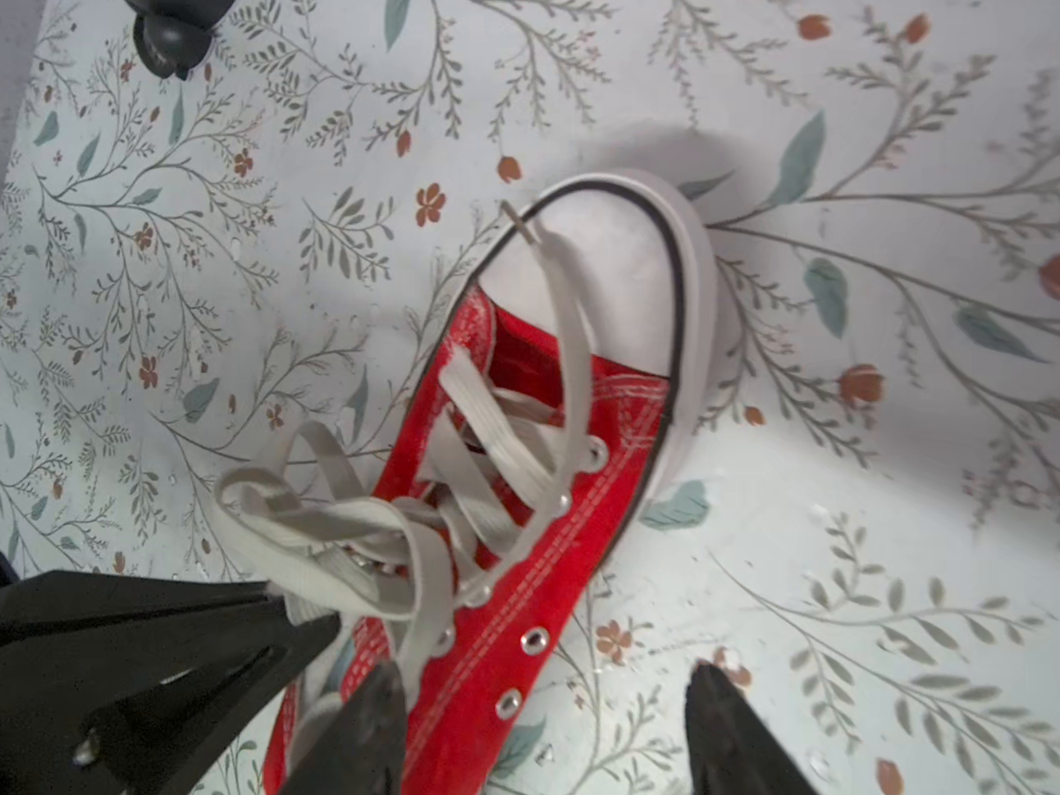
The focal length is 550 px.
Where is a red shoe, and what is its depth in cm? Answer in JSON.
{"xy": [582, 427], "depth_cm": 14.5}
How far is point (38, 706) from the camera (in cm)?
12.2
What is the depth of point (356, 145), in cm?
25.3
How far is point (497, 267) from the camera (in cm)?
16.7
